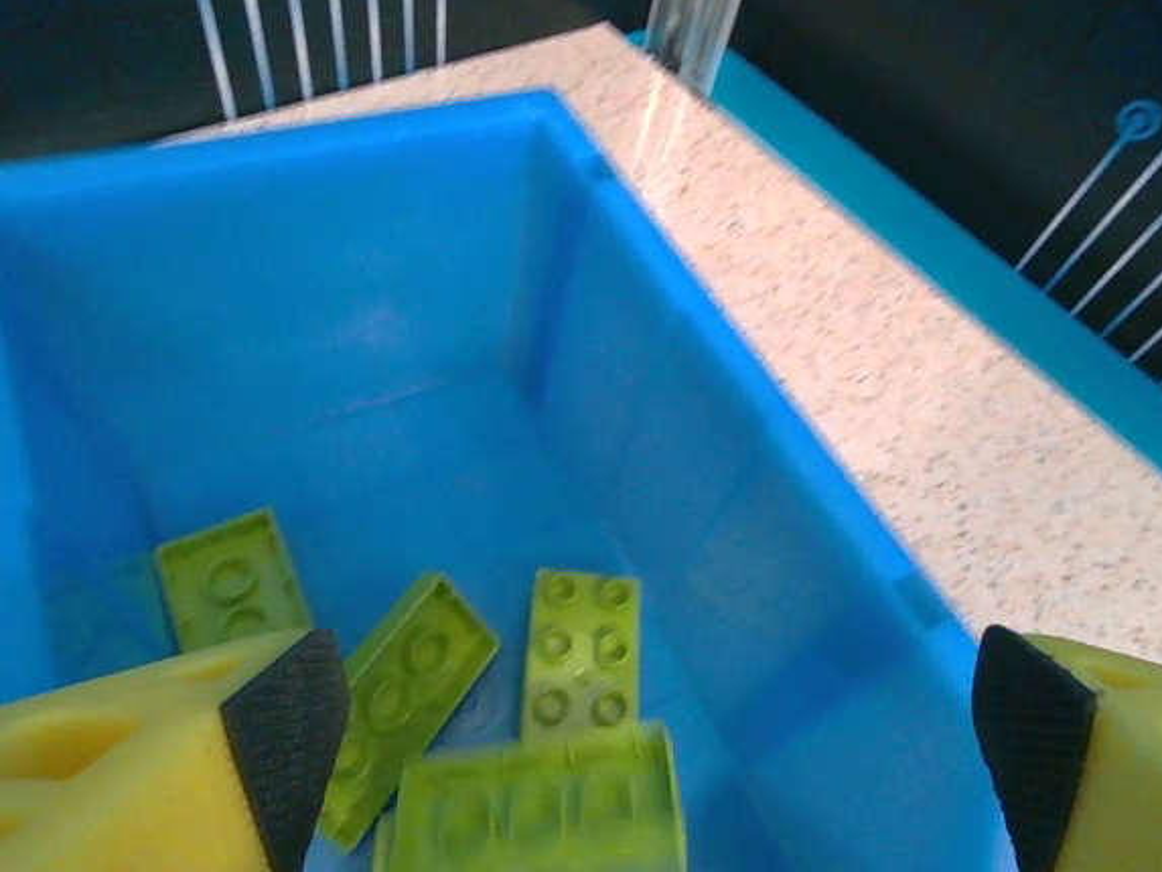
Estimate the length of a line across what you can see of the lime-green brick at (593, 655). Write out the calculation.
True size ≈ 3.1 cm
Edges: (527, 654), (636, 656)
Size in pixels = √((636 − 527)² + (656 − 654)²) = 109 px
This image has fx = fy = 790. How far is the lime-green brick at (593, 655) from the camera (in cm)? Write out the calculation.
Distance from the camera = focal length × true size ÷ size in pixels = 790 × 3.1 ÷ 109 = 22.5 cm
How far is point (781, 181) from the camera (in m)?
0.419
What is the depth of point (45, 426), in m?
0.158
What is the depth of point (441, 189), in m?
0.223
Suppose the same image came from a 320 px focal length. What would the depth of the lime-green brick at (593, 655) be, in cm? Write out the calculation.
Distance from the camera = focal length × true size ÷ size in pixels = 320 × 3.1 ÷ 109 = 9.1 cm
